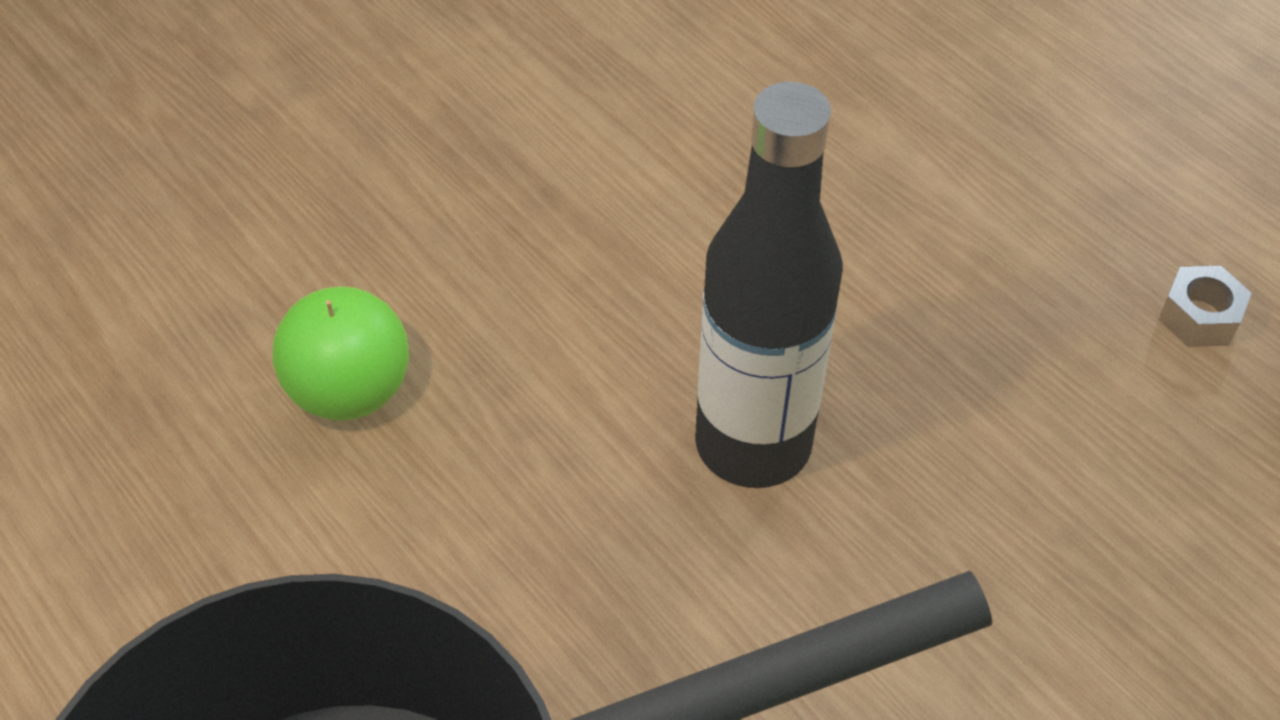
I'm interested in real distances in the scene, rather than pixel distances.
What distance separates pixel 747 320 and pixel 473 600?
0.631ft

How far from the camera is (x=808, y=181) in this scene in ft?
2.051

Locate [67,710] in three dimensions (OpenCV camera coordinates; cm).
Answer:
(-21.3, 13.0, 58.3)

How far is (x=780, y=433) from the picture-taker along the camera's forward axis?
74.0 centimetres

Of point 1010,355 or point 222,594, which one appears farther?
point 1010,355

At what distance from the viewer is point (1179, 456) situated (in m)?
0.790

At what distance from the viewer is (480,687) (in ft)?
2.109

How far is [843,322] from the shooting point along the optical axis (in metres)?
0.840

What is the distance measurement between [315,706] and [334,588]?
4.08 inches

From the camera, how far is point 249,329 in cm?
83.5

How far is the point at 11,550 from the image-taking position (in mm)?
754

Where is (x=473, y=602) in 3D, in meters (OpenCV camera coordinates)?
(-0.079, 0.114, 0.739)

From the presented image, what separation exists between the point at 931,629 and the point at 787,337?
15.4 cm

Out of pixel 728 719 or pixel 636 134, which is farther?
pixel 636 134

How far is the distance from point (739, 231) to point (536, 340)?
0.206m

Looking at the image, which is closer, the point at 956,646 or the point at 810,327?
the point at 810,327

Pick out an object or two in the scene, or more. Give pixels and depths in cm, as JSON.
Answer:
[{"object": "bottle", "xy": [770, 300], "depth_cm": 66.2}]

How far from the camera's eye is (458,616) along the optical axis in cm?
60.7
